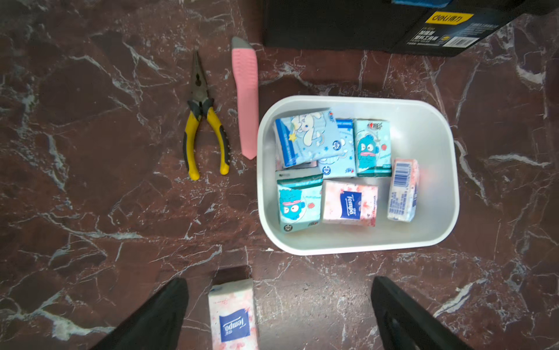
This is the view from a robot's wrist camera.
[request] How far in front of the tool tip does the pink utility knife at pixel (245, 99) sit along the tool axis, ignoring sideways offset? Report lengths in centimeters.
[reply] Along the tool axis, the pink utility knife at pixel (245, 99) sits beyond the tool tip by 21.9 centimeters.
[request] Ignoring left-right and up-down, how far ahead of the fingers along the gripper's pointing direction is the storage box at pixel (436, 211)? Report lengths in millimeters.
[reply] Looking down the gripper's axis, the fingertips are behind the storage box at pixel (436, 211) by 145 millimeters.
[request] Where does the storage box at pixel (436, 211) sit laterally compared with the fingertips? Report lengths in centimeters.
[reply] The side-to-side move that centers the gripper on the storage box at pixel (436, 211) is 20.5 centimeters right.
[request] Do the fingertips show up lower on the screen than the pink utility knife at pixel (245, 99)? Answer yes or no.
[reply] Yes.
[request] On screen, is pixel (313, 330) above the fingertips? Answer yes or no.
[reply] No.
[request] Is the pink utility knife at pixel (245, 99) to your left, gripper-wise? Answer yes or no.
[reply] yes
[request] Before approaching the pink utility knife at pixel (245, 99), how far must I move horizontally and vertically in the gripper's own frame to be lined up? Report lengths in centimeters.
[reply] The alignment correction needed for the pink utility knife at pixel (245, 99) in the gripper's own frame is 4.5 centimeters left and 5.2 centimeters up.
